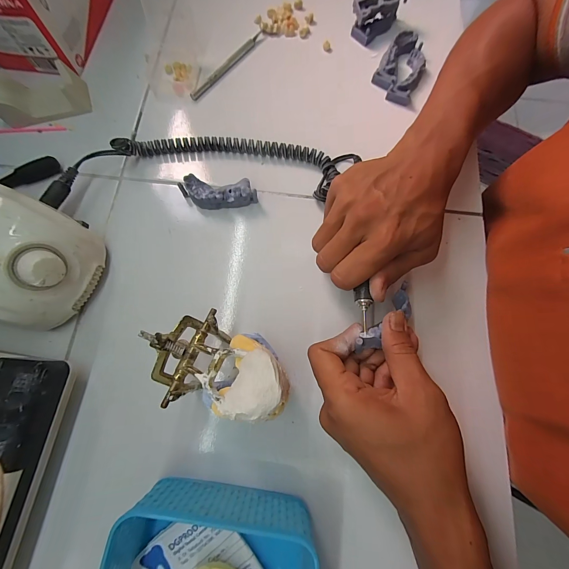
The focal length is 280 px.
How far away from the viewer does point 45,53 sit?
1.053 ft

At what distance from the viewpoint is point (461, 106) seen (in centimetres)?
25.9

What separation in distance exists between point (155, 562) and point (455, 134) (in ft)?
1.39

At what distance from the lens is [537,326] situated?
0.685ft

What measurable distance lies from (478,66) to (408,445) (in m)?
0.35

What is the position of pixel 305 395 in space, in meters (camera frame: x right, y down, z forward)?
(0.019, 0.101, 0.259)

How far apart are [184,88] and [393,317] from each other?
35.3cm

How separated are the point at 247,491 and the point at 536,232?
0.31 m

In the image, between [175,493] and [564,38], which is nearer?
[175,493]

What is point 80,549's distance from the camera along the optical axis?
10.40 inches

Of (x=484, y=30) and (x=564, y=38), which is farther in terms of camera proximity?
(x=484, y=30)

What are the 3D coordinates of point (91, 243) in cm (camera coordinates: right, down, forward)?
(-17.9, -3.8, 26.4)

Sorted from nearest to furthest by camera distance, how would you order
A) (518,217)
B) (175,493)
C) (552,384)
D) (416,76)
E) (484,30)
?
(552,384)
(175,493)
(518,217)
(484,30)
(416,76)

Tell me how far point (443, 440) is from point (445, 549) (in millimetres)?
61

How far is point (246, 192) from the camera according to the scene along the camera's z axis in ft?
0.96

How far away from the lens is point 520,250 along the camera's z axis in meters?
0.24

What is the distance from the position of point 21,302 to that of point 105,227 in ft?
0.35

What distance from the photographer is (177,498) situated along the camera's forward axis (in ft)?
0.68

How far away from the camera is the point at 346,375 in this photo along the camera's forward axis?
0.21 m

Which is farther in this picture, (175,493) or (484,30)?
(484,30)

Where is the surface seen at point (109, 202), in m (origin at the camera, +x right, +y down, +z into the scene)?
(-0.189, -0.088, 0.307)

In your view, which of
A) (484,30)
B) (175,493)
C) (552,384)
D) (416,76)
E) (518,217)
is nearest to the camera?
(552,384)

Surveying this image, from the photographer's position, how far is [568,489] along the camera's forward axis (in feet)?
0.56
